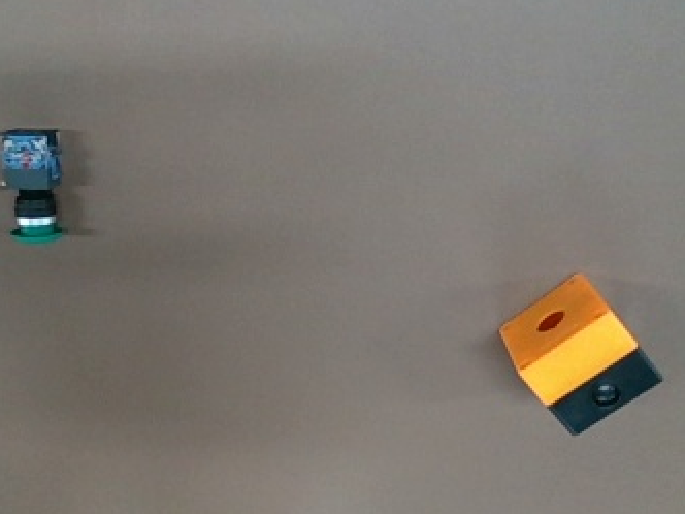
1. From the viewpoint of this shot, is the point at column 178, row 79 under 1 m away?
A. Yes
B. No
A
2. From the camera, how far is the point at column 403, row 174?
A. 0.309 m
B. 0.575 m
B
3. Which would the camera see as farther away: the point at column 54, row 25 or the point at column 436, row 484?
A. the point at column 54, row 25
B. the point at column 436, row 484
B
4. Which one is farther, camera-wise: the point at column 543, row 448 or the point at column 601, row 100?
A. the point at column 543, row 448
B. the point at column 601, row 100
A
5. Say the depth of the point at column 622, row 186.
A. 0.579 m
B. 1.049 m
A
